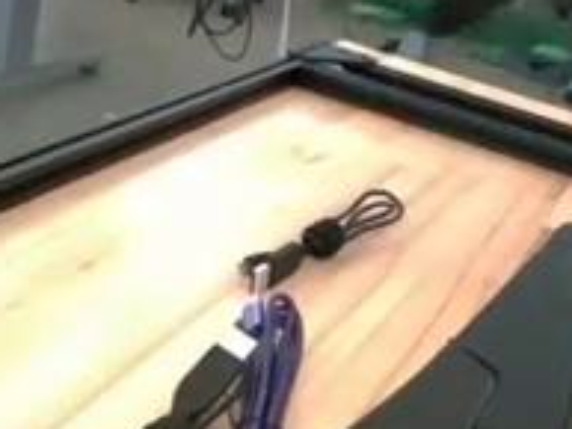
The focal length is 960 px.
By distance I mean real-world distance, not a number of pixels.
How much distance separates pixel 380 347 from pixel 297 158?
0.756 ft

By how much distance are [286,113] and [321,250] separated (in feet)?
0.755

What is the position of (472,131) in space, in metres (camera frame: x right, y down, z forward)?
(0.151, -0.067, 0.779)

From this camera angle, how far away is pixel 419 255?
1.895ft

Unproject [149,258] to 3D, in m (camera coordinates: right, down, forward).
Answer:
(-0.065, 0.021, 0.530)

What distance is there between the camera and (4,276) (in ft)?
1.632

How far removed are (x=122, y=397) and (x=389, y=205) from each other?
252 mm

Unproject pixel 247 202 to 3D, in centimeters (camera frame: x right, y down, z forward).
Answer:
(-2.0, -0.8, 60.7)

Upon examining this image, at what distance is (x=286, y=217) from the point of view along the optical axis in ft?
1.960

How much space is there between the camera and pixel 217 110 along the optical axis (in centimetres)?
73.5

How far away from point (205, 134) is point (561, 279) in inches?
24.28

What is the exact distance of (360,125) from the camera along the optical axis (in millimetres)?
770

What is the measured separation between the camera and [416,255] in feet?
1.893

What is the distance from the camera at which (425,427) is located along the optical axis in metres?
0.064

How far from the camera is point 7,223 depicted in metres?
0.542

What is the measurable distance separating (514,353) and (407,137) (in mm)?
695

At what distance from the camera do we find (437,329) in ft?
1.658
